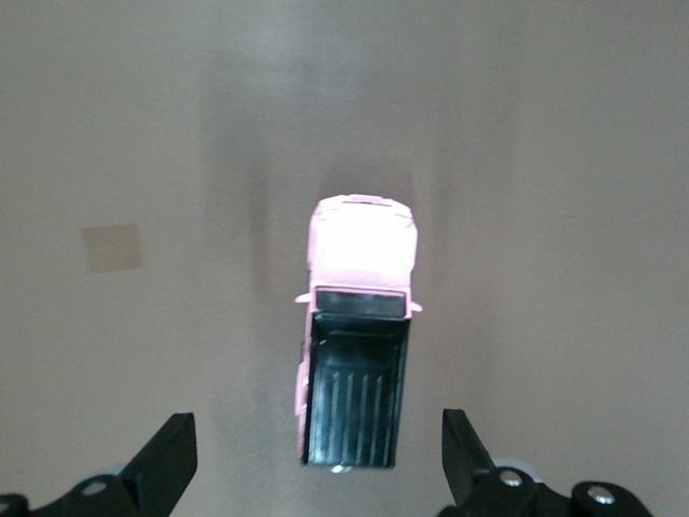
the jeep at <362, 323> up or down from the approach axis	up
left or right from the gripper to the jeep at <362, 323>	right
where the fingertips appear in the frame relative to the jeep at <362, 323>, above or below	below
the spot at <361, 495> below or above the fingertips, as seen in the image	below
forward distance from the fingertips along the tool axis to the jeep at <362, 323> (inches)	0.8
